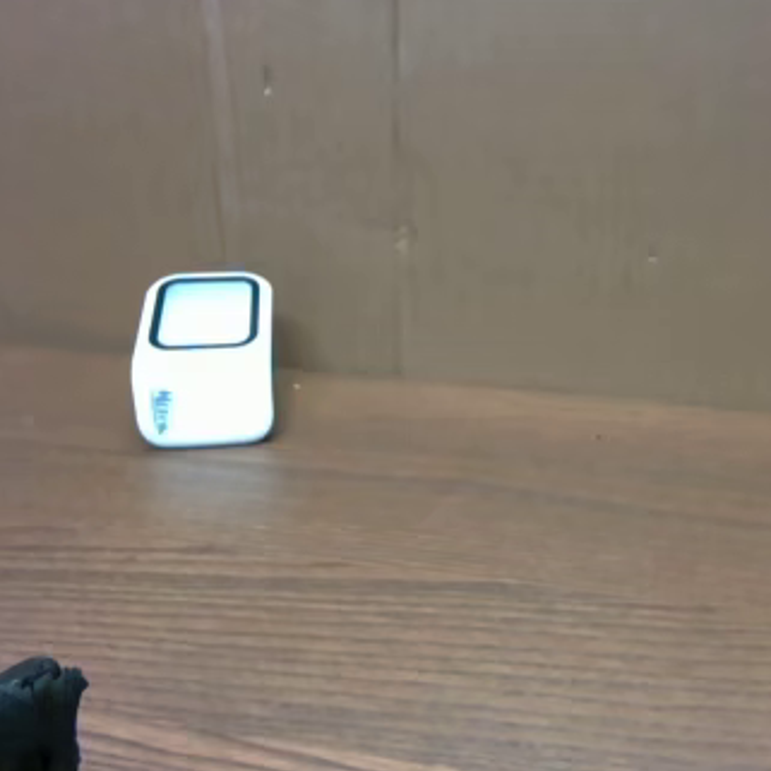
From this photo, how wide is the small white scanner at (202, 399)? I'd say 8.8 cm.
Tell me the distance from the viewpoint to the small white scanner at (202, 399). 51.4 cm, roughly.
